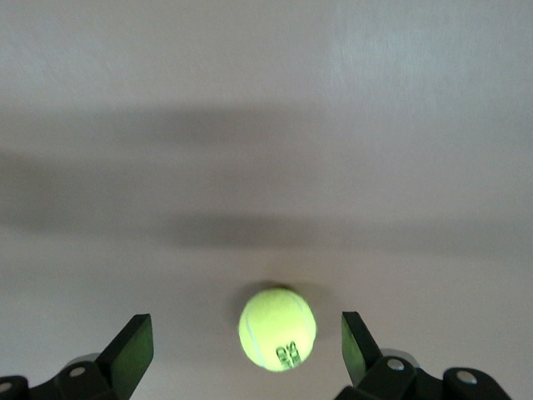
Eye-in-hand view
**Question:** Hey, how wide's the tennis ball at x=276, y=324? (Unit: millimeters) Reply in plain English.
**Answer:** The tennis ball at x=276, y=324 has a width of 64 millimeters.

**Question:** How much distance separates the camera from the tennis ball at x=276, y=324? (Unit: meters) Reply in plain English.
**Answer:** The depth of the tennis ball at x=276, y=324 is 0.259 meters.

